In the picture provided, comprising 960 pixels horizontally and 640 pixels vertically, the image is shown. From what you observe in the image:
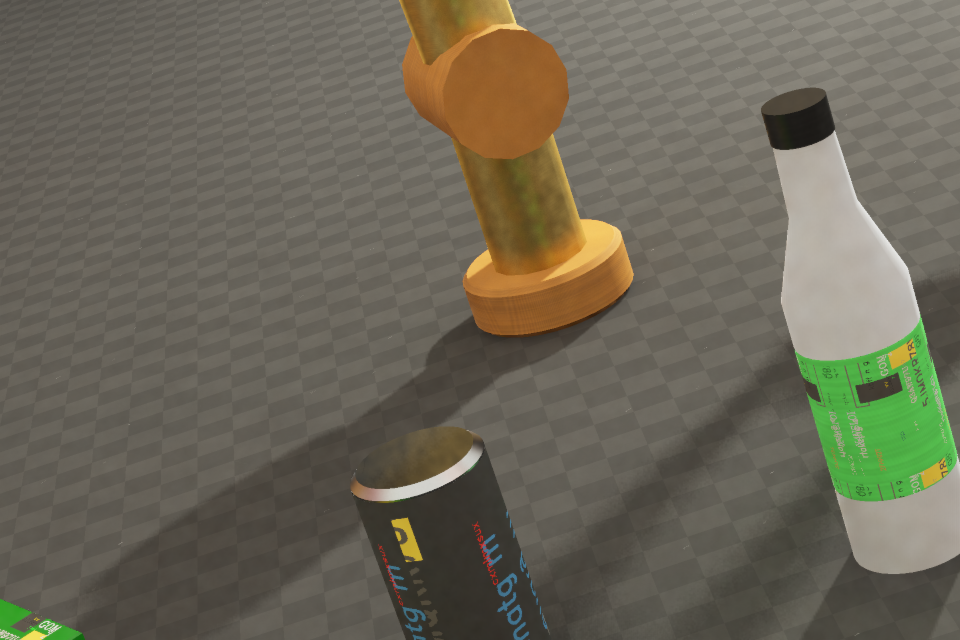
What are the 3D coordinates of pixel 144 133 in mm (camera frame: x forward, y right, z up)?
(2313, -310, 173)

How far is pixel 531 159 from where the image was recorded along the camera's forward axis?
1559 millimetres

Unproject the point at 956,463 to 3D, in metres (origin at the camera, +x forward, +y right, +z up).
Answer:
(1.176, 0.224, -0.068)

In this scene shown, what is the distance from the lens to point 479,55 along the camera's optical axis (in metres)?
1.515

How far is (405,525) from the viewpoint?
114.5cm

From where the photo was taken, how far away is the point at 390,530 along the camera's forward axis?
115.0 centimetres

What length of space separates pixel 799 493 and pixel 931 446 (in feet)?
0.446

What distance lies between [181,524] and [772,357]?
36.3cm

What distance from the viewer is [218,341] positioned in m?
1.750

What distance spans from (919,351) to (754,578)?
0.487ft

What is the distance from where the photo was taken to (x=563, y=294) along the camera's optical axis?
5.137 ft

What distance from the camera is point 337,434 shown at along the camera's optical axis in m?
1.536

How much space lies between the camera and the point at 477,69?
151.7cm

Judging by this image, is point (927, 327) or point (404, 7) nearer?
point (927, 327)

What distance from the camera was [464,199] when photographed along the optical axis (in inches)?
73.40

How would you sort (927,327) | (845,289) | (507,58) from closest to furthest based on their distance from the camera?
(845,289), (927,327), (507,58)

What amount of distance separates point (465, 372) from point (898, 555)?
1.462ft

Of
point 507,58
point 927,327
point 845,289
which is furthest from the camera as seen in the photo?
point 507,58

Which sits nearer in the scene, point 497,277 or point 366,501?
point 366,501

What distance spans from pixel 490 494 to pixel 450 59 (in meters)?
0.429

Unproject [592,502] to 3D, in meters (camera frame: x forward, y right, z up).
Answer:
(1.346, 0.061, -0.098)

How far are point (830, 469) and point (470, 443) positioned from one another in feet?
0.564
